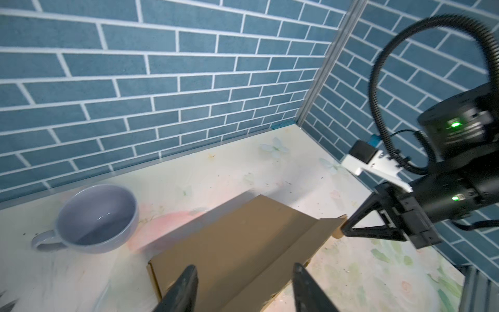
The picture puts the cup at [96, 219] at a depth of 36 cm.
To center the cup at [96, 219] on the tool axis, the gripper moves 30 cm to the left and 16 cm down.
